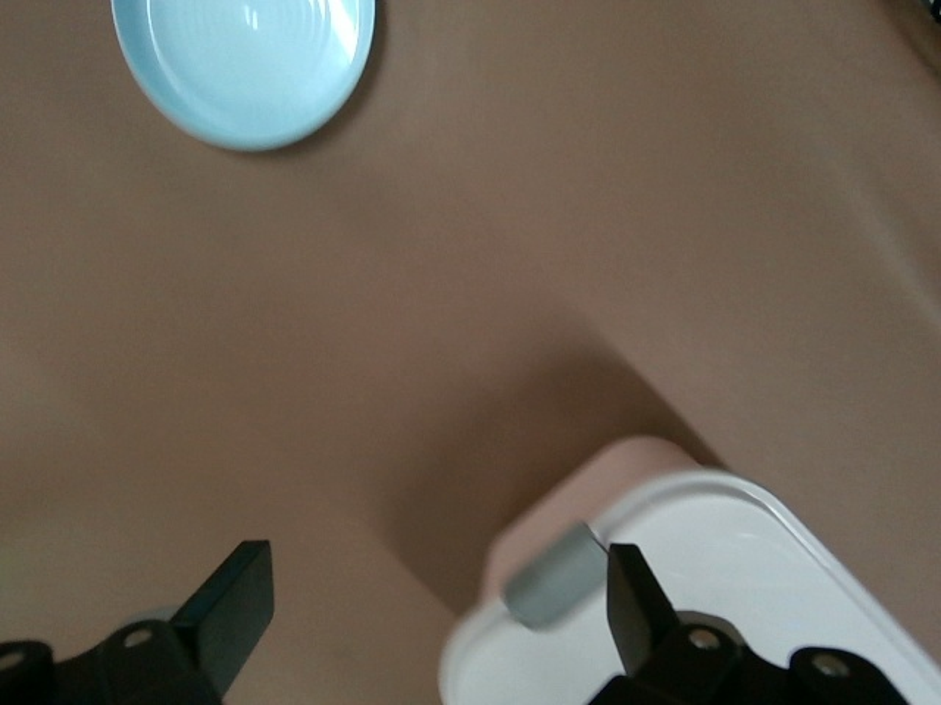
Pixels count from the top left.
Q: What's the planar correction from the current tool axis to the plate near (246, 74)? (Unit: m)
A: Left 0.156 m and up 0.247 m
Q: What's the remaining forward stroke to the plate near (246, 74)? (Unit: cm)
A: 26.9 cm
